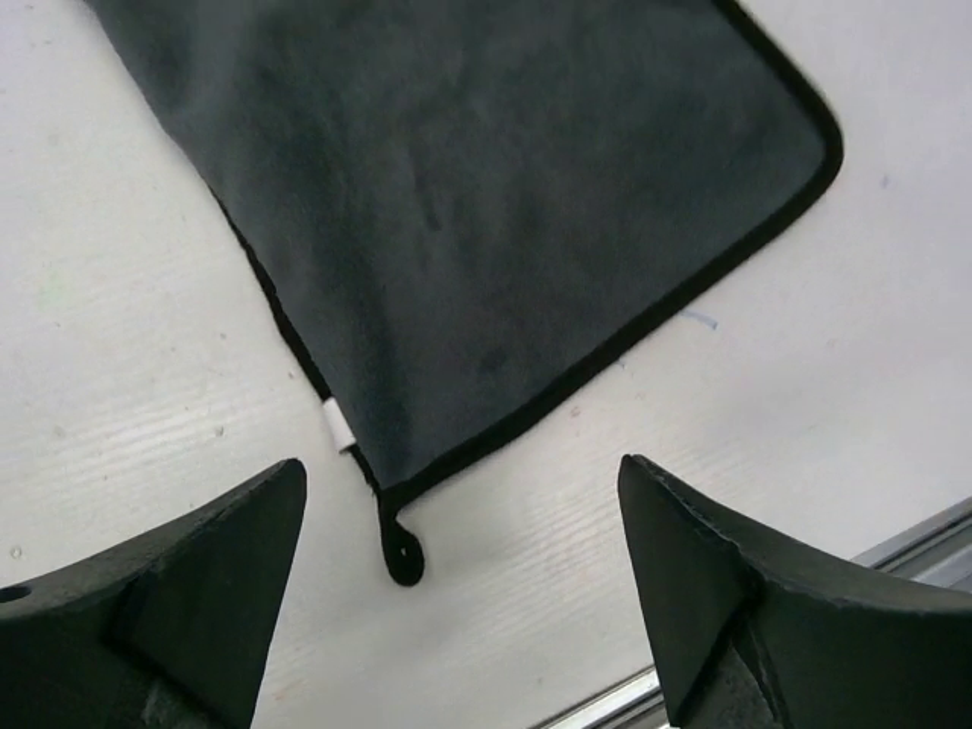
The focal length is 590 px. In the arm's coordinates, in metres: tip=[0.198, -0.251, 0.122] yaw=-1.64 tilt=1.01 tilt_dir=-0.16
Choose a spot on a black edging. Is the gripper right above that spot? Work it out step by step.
Black edging: pixel (400, 545)
Spot straight below the gripper: (436, 466)
Error right in the image: about -0.014 m
Error up in the image: about -0.034 m
Image right, in the arm's axes = (cos(yaw), sin(yaw)) = (cos(-1.64), sin(-1.64)) = (-0.069, -0.998)
Image up, in the arm's axes = (-sin(yaw), cos(yaw)) = (0.998, -0.069)
Move = error right * image right + error up * image up = -0.014 * (-0.069, -0.998) + (-0.034) * (0.998, -0.069) = (-0.033, 0.016) m
New position = tip + move = (0.198, -0.251) + (-0.033, 0.016) = (0.165, -0.235) m
Length of the move = sqrt((-0.033)^2 + 0.016^2) = 0.037 m
Lined up (within 0.02 m)? 0.037 >= 0.02, so no
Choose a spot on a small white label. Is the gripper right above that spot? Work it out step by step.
Small white label: pixel (339, 426)
Spot straight below the gripper: (436, 466)
Error right in the image: about -0.041 m
Error up in the image: about 0.016 m
Image right, in the arm's axes = (cos(yaw), sin(yaw)) = (cos(-1.64), sin(-1.64)) = (-0.069, -0.998)
Image up, in the arm's axes = (-sin(yaw), cos(yaw)) = (0.998, -0.069)
Move = error right * image right + error up * image up = -0.041 * (-0.069, -0.998) + 0.016 * (0.998, -0.069) = (0.019, 0.040) m
New position = tip + move = (0.198, -0.251) + (0.019, 0.040) = (0.217, -0.211) m
Length of the move = sqrt(0.019^2 + 0.040^2) = 0.044 m
Lined up (within 0.02 m)? 0.044 >= 0.02, so no
